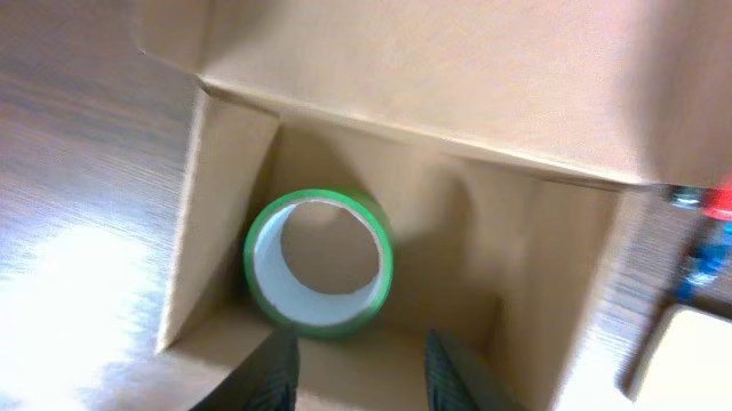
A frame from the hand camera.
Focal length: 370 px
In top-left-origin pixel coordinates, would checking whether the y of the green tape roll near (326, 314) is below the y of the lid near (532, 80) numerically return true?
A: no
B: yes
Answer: A: no
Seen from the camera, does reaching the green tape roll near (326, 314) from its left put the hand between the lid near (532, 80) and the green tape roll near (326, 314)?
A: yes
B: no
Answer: B: no
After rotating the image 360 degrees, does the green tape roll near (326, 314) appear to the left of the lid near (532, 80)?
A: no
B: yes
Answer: B: yes
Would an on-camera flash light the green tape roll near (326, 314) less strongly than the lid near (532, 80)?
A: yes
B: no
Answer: A: yes
